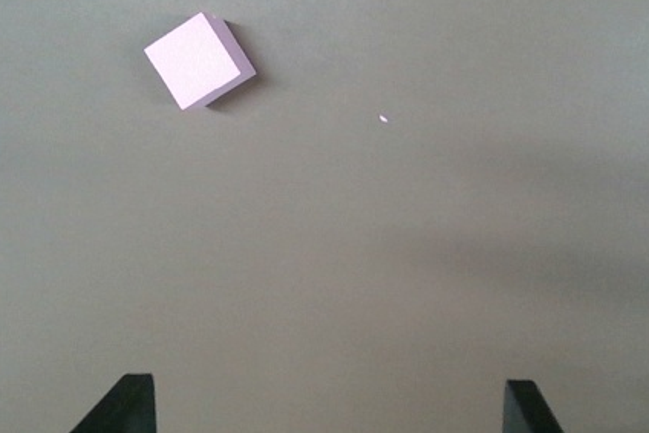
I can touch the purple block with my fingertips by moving 130 mm to the left, 135 mm up and 345 mm forward.
